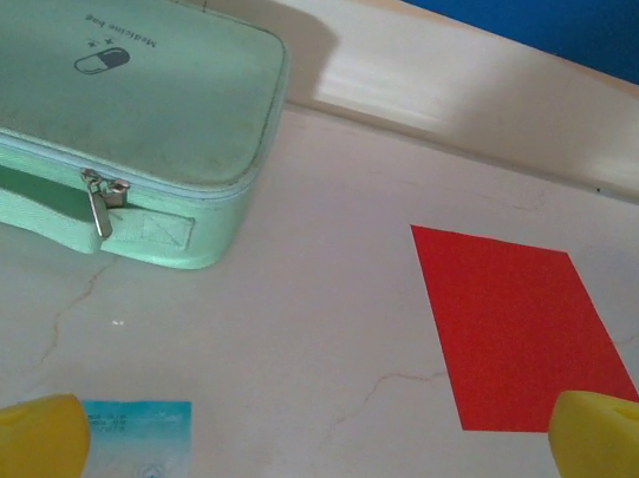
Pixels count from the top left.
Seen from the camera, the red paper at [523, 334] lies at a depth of 408 mm.
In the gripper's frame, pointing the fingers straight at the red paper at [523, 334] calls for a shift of 185 mm right and 176 mm down.
